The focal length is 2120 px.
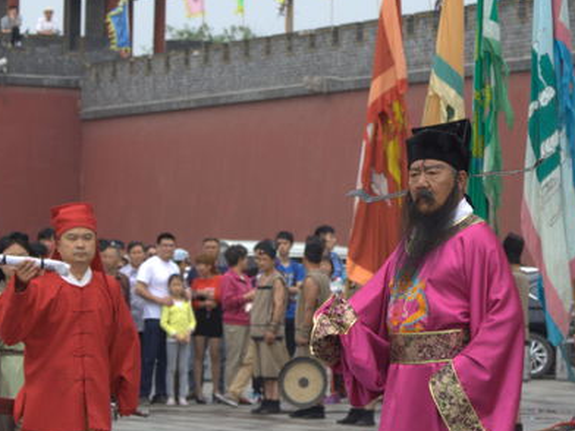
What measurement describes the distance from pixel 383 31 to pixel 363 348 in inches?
347

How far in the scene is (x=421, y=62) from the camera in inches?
1173

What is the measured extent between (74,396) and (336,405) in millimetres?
10492

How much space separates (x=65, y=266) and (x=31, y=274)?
0.52ft

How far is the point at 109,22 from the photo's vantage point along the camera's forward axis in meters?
39.6

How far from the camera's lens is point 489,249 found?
21.0ft

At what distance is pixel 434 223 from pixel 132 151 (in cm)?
3124

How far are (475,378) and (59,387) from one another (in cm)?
211

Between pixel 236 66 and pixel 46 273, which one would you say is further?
pixel 236 66

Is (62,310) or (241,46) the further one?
(241,46)

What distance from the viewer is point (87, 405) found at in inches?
308

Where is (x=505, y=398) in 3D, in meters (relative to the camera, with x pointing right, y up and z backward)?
(0.64, -0.54, -6.27)

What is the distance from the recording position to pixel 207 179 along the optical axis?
35475mm

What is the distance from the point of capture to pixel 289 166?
33.1 m

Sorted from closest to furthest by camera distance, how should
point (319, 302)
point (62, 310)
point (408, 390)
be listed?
point (408, 390), point (62, 310), point (319, 302)

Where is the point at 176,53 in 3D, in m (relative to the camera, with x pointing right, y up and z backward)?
(-1.90, 2.78, -36.29)

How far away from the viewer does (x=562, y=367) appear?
22179 millimetres

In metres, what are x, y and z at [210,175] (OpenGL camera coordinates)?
(-1.29, 0.67, -35.41)

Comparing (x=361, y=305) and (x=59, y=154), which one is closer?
(x=361, y=305)

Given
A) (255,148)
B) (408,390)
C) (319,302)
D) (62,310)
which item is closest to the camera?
(408,390)

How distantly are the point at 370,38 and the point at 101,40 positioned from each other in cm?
1022

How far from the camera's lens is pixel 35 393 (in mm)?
7887

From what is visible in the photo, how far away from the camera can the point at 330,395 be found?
17.6 meters
